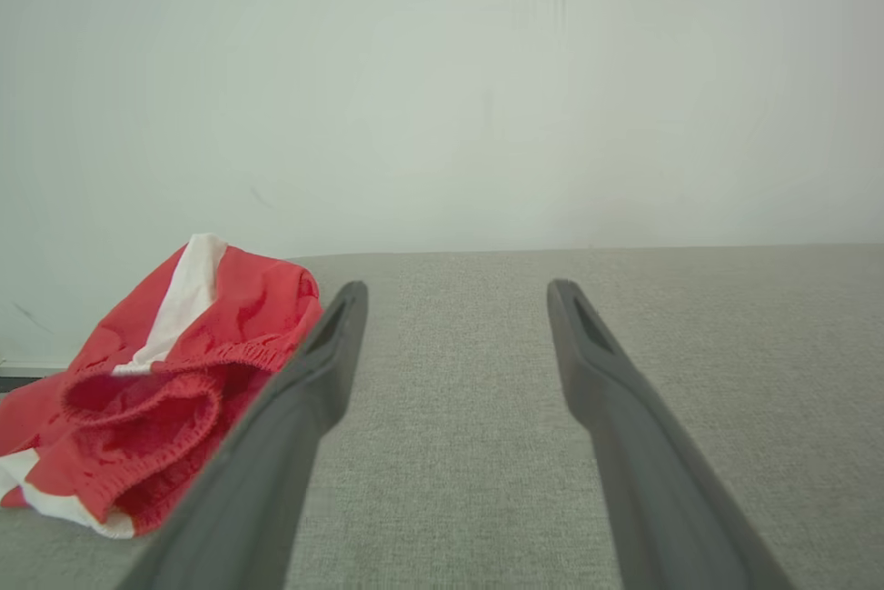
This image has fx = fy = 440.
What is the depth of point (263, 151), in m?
0.58
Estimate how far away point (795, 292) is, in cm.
36.0
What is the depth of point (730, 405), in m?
0.25
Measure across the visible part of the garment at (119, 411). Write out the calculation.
Physical size ~ 20.3 cm
Edges: (42, 512), (244, 252)
Size in pixels = sqrt((244 - 42)**2 + (512 - 252)**2) = 329 px
